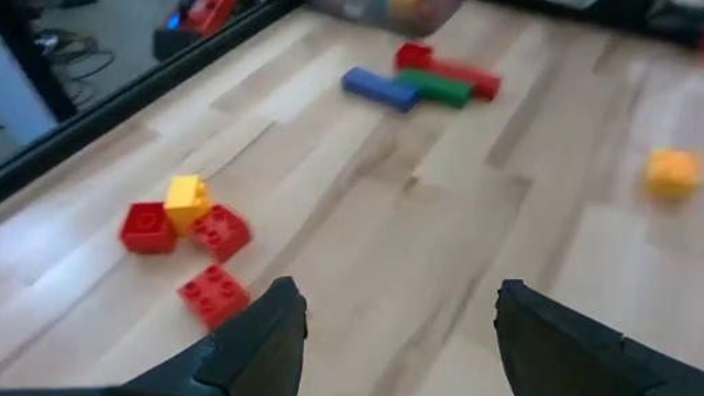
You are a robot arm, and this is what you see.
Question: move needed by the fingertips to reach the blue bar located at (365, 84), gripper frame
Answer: Left 0.008 m / up 0.032 m / forward 0.352 m

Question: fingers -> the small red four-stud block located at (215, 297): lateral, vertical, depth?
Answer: Left 0.102 m / down 0.085 m / forward 0.147 m

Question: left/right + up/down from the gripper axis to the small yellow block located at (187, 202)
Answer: Left 0.133 m / down 0.039 m

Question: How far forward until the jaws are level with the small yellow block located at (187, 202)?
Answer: ~0.200 m

